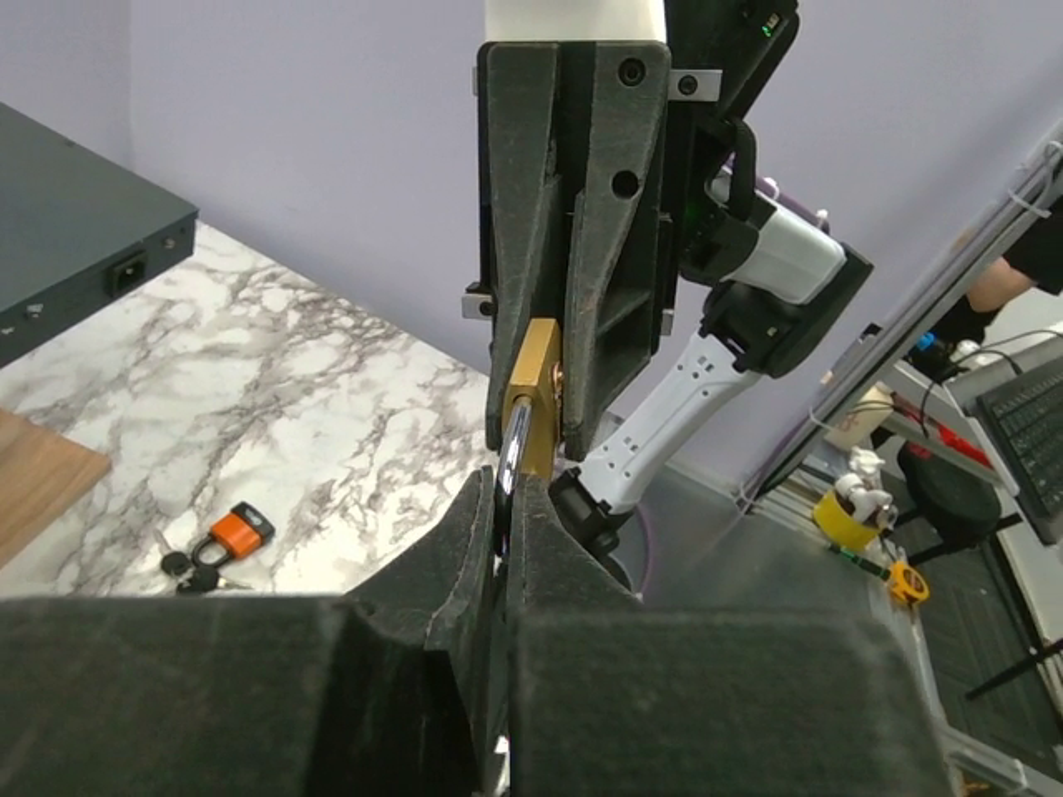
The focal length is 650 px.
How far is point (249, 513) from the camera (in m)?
0.632
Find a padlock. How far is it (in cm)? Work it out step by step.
Location: (241, 532)
Opposite edges: (214, 523), (244, 557)
Size in pixels = √((244 − 214)² + (557 − 523)²) = 45 px
True size ≈ 4.3 cm
Distance = focal length × true size ÷ size in pixels = 650 × 4.3 ÷ 45 = 62.1 cm
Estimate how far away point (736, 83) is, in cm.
27.1
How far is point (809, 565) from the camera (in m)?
0.935
